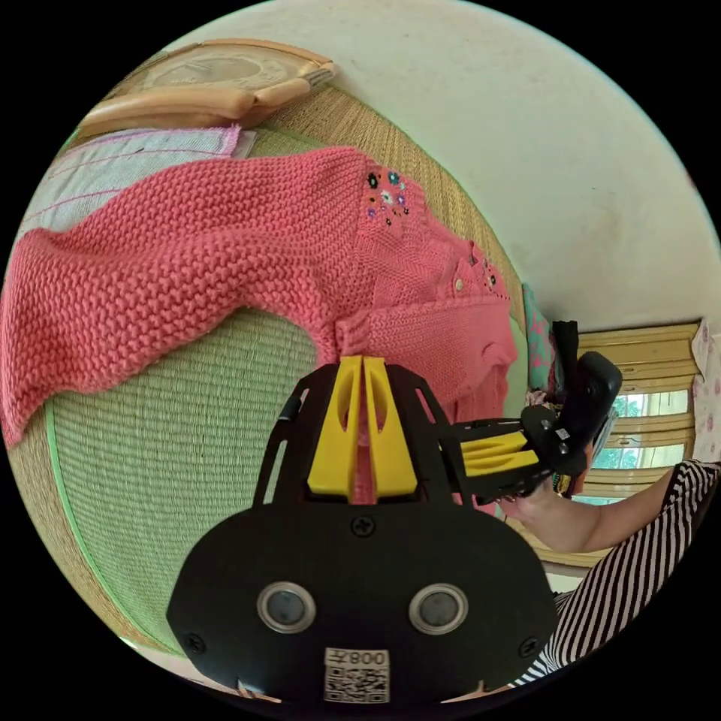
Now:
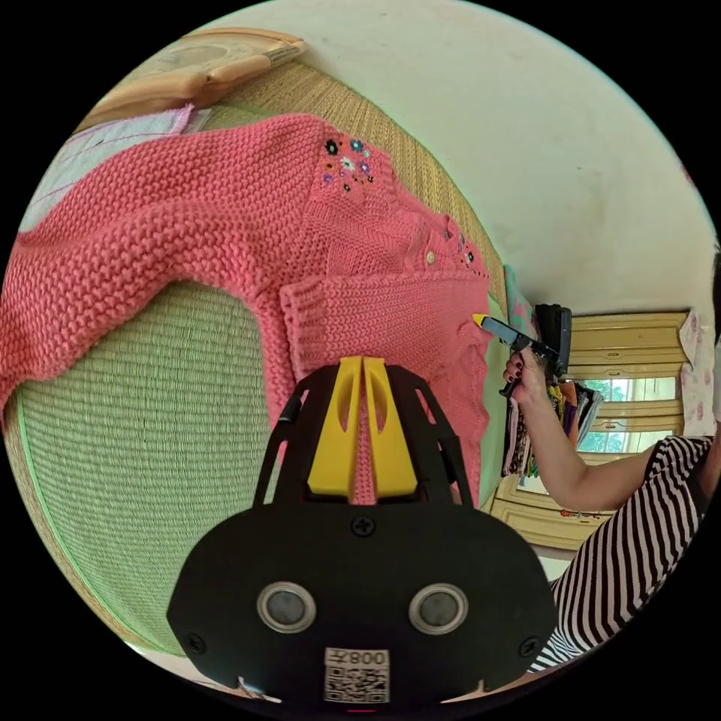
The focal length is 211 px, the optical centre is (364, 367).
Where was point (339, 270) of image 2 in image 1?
[384, 301]
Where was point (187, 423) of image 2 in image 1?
[247, 439]
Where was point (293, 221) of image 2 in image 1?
[347, 255]
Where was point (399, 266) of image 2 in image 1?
[432, 295]
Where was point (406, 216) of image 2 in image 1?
[438, 246]
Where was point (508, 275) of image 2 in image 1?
[527, 293]
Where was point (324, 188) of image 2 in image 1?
[369, 222]
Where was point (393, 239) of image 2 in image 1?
[429, 271]
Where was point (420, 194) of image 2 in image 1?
[447, 221]
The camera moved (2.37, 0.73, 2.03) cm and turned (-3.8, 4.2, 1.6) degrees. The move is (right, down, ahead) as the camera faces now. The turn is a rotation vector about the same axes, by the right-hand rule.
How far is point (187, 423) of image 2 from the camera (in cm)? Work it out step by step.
Match in image 1: (247, 439)
Lens distortion: too large to triangulate
Depth: about 9.8 cm
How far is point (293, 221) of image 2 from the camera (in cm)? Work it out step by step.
Match in image 1: (347, 255)
Lens distortion: too large to triangulate
Depth: about 12.8 cm
